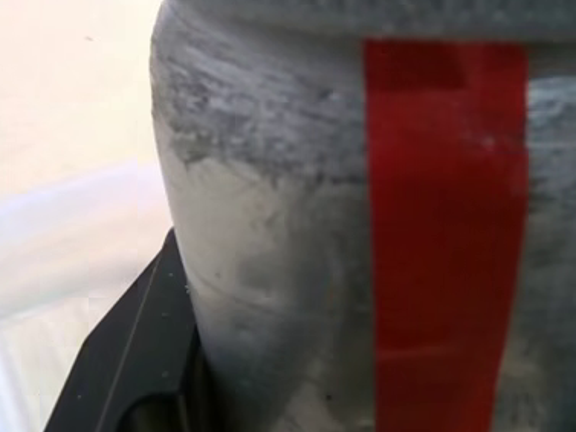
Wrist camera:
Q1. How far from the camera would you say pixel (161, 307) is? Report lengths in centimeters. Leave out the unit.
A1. 6.9

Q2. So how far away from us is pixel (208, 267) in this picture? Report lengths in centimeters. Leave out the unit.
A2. 5.8

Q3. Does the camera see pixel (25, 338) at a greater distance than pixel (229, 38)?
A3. Yes

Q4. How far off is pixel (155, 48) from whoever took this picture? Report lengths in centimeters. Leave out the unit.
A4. 6.1

